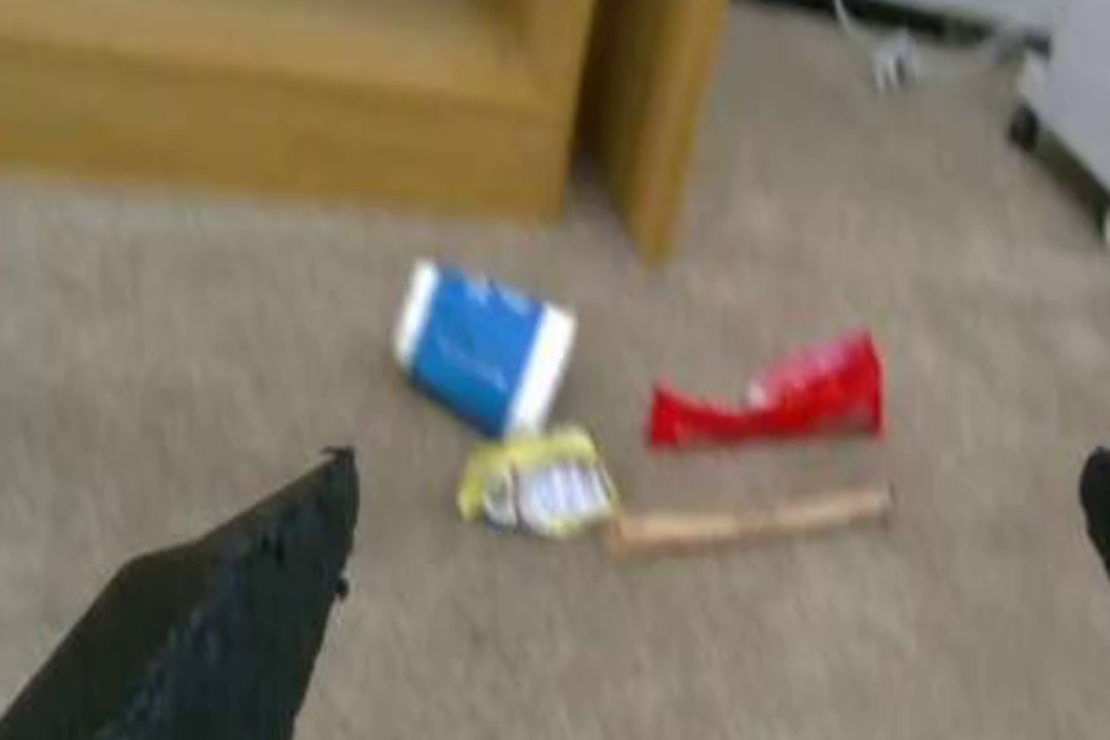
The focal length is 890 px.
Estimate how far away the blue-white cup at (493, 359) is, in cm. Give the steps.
True size ≈ 12.7 cm
Edges: (397, 321), (557, 385)
Size in pixels = √((557 − 397)² + (385 − 321)²) = 172 px
Distance from the camera = focal length × true size / size in pixels = 890 × 12.7 / 172 = 65.7 cm
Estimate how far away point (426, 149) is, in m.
0.829
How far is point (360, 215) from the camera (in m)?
0.831
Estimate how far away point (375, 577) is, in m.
0.594
